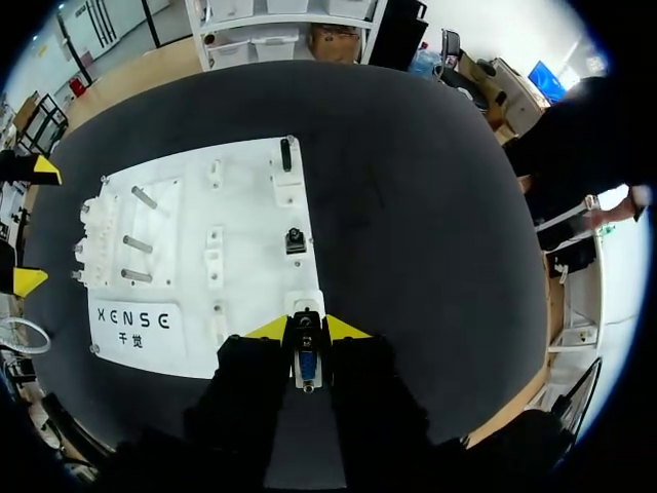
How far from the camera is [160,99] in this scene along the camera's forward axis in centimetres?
25.2

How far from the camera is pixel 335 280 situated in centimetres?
19.9

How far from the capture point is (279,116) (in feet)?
0.825

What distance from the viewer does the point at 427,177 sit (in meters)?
0.247

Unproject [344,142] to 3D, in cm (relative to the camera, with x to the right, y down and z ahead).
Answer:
(3.5, -12.1, 24.8)

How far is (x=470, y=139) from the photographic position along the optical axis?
11.44 inches

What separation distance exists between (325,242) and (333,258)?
1.6 cm

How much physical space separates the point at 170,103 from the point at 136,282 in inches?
11.51

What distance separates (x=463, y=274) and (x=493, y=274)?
63mm

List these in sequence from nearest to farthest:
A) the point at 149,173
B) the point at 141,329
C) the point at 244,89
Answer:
1. the point at 141,329
2. the point at 149,173
3. the point at 244,89

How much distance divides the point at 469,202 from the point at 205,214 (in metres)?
0.329

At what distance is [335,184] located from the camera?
0.228 metres

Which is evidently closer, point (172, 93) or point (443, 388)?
point (443, 388)

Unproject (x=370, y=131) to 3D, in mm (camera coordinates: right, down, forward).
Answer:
(72, -144, 258)

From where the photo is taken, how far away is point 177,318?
0.552ft

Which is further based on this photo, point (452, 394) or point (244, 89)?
point (244, 89)

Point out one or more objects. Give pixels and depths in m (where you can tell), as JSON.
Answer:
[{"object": "small white socket block", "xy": [307, 300]}, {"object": "slim black plug", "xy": [287, 155], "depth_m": 0.182}, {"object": "squat black plug", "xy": [296, 240], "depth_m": 0.182}]

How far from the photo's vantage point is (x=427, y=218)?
9.00 inches
